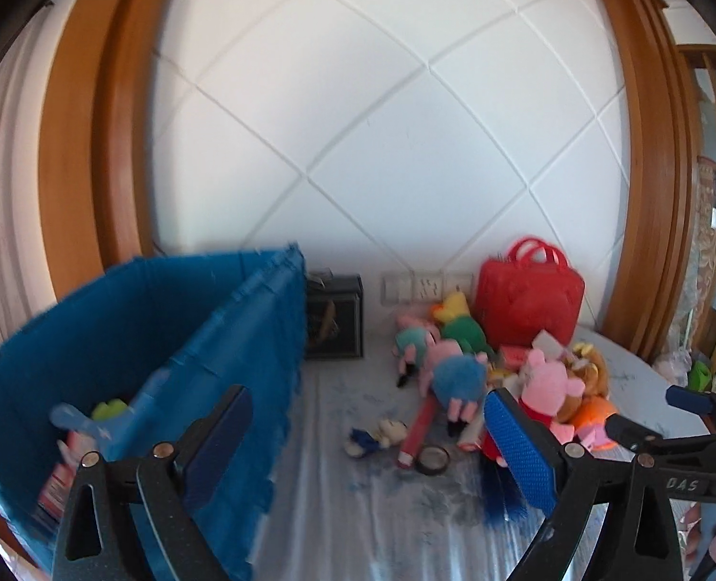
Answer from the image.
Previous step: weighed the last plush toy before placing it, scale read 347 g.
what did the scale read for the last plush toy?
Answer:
347 g
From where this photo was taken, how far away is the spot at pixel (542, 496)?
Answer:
The estimated depth of the spot at pixel (542, 496) from the camera is 5.4 centimetres.
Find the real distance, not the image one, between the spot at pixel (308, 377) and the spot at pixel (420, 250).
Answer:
Going straight from the spot at pixel (308, 377) to the spot at pixel (420, 250) covers 41.9 centimetres.
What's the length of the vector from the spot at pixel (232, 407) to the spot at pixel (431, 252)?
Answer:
The Euclidean distance from the spot at pixel (232, 407) to the spot at pixel (431, 252) measures 71.1 centimetres.
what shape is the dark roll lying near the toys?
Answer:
round, like a ring
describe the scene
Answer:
Two gripper arms reach over a table with a big blue bin on the left and a pile of plush toys and a red bag on the right, against a white wall with a diamond pattern.
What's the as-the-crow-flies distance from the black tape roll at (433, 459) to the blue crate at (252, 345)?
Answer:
As the crow flies, the black tape roll at (433, 459) to the blue crate at (252, 345) is 35.1 centimetres.
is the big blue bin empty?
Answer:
No, there are some items inside it.
